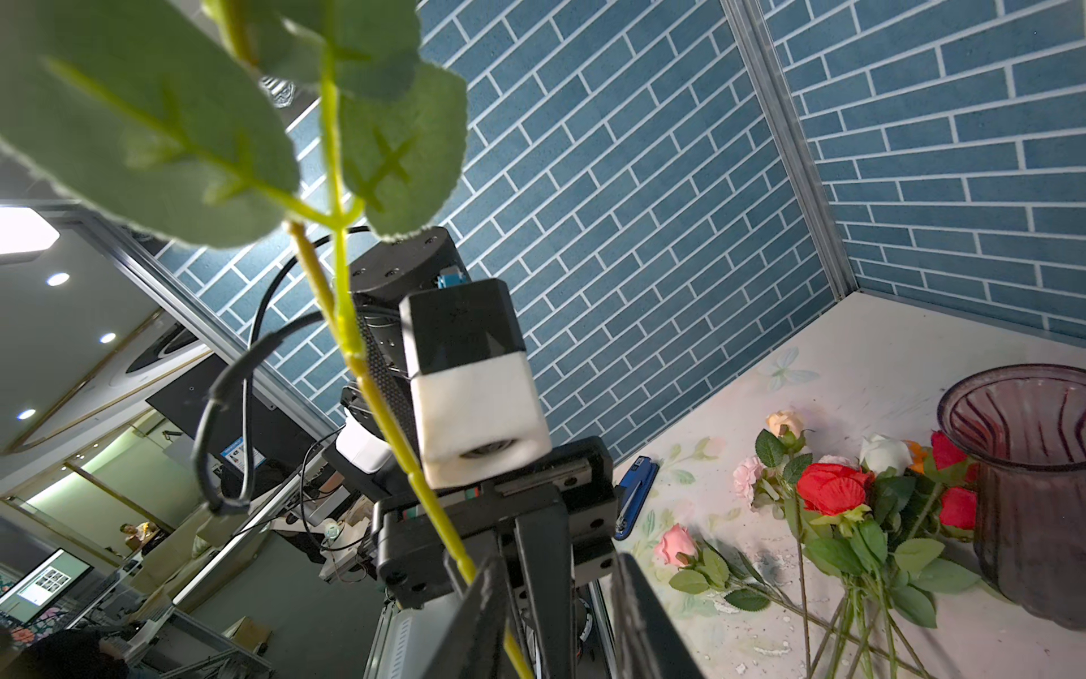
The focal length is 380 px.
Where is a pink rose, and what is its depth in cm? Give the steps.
Pixel: (748, 472)
Opposite edges: (739, 496), (754, 457)
Size in the image = √((754 - 739)² + (496 - 457)²) = 42 px
True size ≈ 5.9 cm
Distance from the camera = focal length · true size / size in the image = 380 · 5.9 / 42 = 53.4 cm
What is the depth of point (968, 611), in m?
0.378
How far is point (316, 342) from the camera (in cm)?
71.8
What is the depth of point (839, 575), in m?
0.449
